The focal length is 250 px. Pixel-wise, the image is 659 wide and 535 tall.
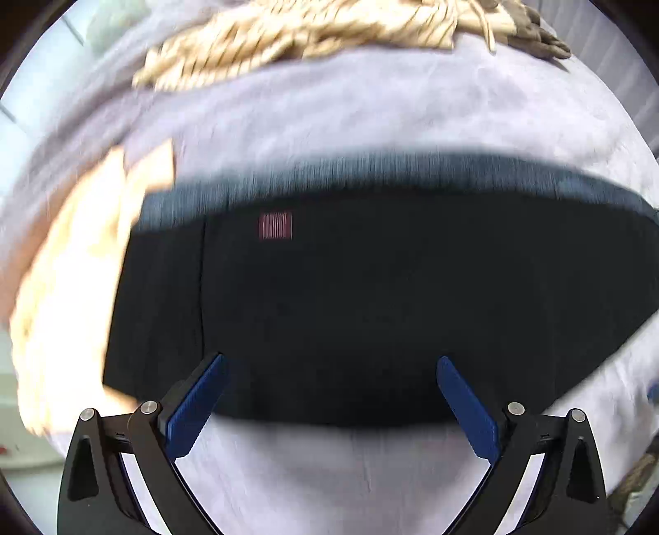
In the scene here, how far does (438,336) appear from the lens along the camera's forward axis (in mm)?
143

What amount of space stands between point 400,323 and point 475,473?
130 millimetres

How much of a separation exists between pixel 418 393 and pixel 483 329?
2.29 inches

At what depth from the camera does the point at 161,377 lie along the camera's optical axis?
160mm

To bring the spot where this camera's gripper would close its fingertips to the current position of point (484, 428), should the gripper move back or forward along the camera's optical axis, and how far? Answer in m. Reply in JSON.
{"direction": "back", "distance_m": 0.068}

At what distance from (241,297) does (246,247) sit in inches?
1.42

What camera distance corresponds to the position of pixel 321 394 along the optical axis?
14.5 cm

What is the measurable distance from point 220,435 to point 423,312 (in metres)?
0.166

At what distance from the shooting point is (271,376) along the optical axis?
15.1 cm

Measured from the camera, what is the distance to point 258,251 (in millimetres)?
171

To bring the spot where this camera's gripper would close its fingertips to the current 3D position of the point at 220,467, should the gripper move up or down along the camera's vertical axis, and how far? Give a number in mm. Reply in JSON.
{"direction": "down", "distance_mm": 111}

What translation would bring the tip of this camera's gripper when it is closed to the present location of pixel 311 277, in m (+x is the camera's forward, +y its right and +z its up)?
(0.031, -0.012, 0.036)

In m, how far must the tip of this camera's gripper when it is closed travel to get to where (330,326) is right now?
0.023

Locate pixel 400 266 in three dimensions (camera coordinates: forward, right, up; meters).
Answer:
(0.155, 0.044, 0.007)

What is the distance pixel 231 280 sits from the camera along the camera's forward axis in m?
0.169

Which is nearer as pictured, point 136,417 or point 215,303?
point 136,417

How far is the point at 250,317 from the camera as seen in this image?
0.161 metres

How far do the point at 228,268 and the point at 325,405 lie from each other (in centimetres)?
11.4

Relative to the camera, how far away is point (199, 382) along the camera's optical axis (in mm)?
88

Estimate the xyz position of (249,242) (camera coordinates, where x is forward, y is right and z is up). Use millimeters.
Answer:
(174, -58, 26)

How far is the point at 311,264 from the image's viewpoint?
0.536ft

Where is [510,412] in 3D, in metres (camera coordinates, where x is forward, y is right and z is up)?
(0.061, 0.061, -0.046)

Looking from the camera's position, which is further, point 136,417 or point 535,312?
point 535,312

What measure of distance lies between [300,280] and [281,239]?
0.032m
